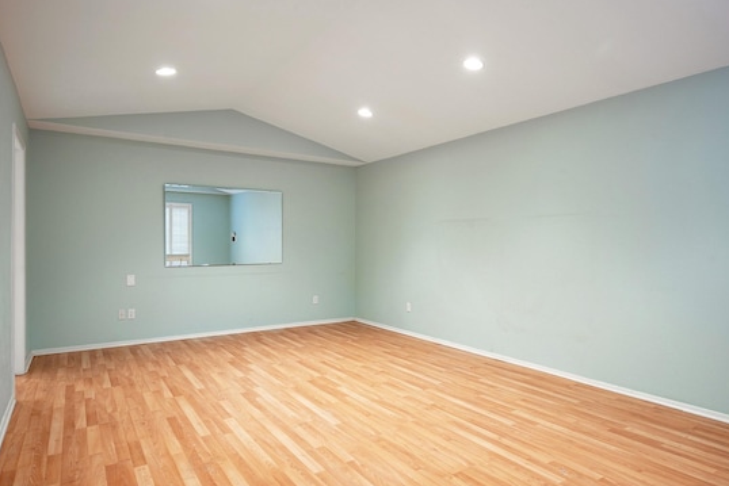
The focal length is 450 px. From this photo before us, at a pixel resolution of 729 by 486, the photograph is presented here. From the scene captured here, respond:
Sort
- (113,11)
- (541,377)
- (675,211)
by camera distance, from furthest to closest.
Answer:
(541,377), (675,211), (113,11)

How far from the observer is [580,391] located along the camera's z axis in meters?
3.69

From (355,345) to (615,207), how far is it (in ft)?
10.3

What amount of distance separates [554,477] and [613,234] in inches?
88.0

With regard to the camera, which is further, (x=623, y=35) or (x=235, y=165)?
(x=235, y=165)

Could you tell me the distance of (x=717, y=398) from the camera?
3.09m

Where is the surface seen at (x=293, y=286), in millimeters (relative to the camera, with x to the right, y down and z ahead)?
(-1019, 629, 6554)

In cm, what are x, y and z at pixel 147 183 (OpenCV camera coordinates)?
(-258, -70, 550)

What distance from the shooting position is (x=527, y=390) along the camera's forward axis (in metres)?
3.72

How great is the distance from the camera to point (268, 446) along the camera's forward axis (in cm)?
272

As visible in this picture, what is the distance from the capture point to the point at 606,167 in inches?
150

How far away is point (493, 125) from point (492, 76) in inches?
38.8

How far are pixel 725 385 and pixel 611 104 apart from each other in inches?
91.1

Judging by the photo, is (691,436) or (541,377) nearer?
(691,436)

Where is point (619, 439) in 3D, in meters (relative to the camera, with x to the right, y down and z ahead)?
(1.61, 1.24, 2.78)

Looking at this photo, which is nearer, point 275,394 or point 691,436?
point 691,436

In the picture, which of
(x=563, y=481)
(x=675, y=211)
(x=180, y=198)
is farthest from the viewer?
(x=180, y=198)

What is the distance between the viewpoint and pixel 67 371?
14.2ft

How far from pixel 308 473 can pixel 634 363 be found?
2773mm

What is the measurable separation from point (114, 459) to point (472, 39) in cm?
355

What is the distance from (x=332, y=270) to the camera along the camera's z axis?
22.7 feet

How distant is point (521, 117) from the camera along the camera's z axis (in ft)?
14.4

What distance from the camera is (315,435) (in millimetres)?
2872
